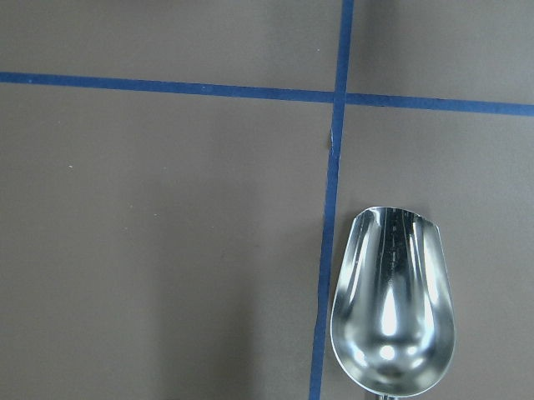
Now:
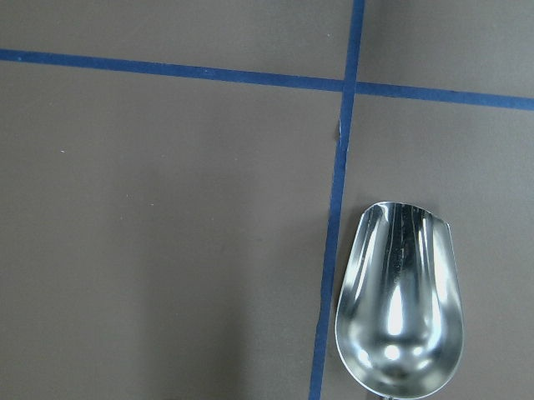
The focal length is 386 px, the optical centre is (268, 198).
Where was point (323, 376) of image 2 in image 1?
[322, 377]
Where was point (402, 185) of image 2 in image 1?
[393, 190]
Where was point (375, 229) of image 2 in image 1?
[368, 233]
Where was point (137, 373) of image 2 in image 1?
[143, 376]
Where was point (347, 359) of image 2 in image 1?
[343, 359]
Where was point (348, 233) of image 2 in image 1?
[342, 238]
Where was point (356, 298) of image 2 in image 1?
[351, 300]
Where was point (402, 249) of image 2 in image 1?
[394, 252]
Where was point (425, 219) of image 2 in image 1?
[415, 223]
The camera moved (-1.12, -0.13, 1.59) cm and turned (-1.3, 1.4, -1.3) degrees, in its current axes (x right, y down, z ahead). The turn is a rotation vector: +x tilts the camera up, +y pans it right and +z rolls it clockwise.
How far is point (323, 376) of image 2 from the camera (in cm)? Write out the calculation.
Match in image 1: (322, 377)
Lens distortion: small
With the camera's turn undone = (322, 377) rotated by (1.3, -1.4, 1.3) degrees = (308, 367)
Shift in x = 308 - 323 = -15 px
Pixels from centre = 308 - 268 = 40 px
Depth = (focal length * move right - pixels from centre * move ahead) / shift = (386 * (-1.12) - 40 * 1.59) / (-15) = (-432.32 - 63.6) / (-15) = -495.92 / (-15) = 33.1 cm
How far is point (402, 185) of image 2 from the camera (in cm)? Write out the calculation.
Match in image 1: (393, 190)
Lens distortion: small
With the camera's turn undone = (393, 190) rotated by (1.3, -1.4, 1.3) degrees = (383, 184)
Shift in x = 383 - 402 = -19 px
Pixels from centre = 383 - 268 = 115 px
Depth = (focal length * move right - pixels from centre * move ahead) / shift = (386 * (-1.12) - 115 * 1.59) / (-19) = (-432.32 - 182.85) / (-19) = -615.17 / (-19) = 32.4 cm
